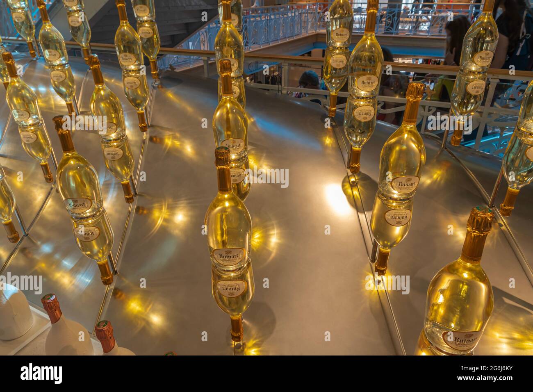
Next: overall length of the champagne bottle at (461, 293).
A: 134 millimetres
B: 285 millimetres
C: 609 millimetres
B: 285 millimetres
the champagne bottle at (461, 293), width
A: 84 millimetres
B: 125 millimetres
B: 125 millimetres
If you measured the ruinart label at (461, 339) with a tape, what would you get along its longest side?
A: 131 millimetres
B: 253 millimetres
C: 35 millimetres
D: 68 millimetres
D: 68 millimetres
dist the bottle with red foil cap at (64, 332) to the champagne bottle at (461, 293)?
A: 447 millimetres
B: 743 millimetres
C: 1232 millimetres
B: 743 millimetres
